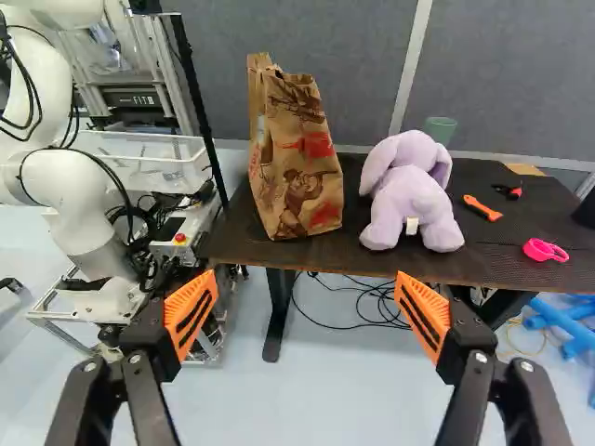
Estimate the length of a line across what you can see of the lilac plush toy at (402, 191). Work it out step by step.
True span ≈ 20.1 cm
Edge pixels: (359, 191), (445, 191)
Span in pixels = 445 − 359 = 86 px
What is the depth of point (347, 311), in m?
1.09
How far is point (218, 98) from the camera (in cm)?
87.5
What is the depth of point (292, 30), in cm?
72.8
